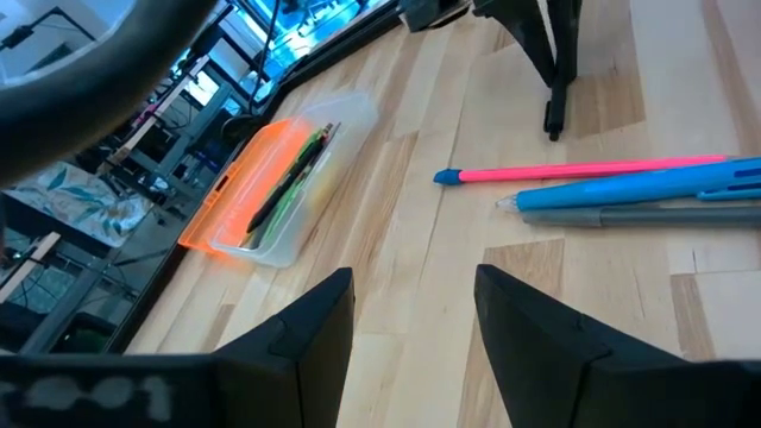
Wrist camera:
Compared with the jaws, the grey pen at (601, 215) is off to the right.
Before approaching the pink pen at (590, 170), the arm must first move 10.5 cm to the right and 0.7 cm up.
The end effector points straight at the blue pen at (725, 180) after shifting 13.6 cm to the right and 1.5 cm up.
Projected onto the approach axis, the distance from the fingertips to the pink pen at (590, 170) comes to 11.4 cm.
